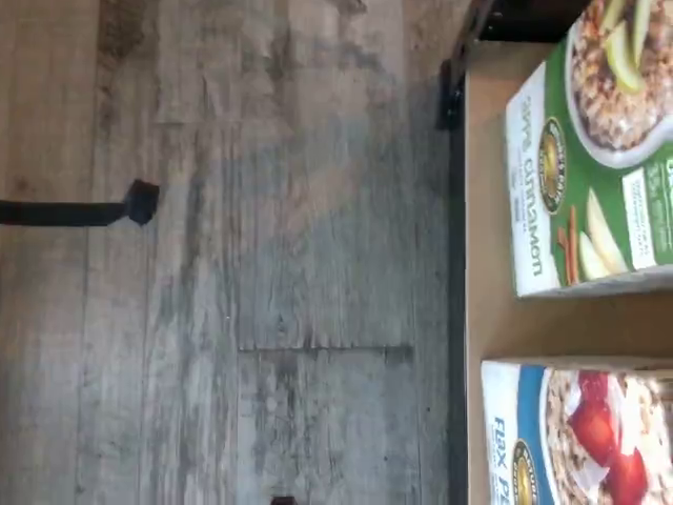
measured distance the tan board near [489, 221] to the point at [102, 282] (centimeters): 29
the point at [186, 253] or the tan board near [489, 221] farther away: point at [186, 253]
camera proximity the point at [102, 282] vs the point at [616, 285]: point at [616, 285]
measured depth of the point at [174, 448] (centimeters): 46
